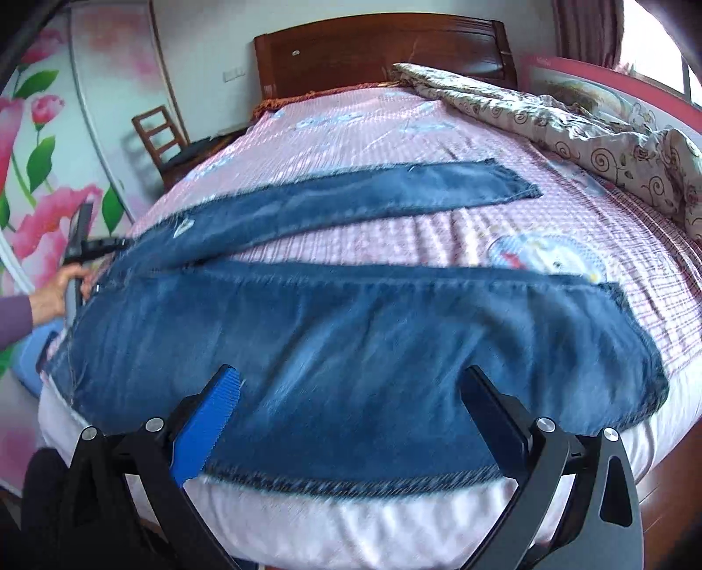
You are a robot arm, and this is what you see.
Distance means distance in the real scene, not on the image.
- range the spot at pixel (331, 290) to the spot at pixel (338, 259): 1.9 in
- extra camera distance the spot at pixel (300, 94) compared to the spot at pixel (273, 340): 46.4 in
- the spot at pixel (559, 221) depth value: 10.4 in
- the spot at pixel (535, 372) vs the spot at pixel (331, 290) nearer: The spot at pixel (535, 372)
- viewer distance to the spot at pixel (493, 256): 9.4 in
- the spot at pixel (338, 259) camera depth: 10.5 in
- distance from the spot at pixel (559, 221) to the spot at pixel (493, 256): 5.5 in
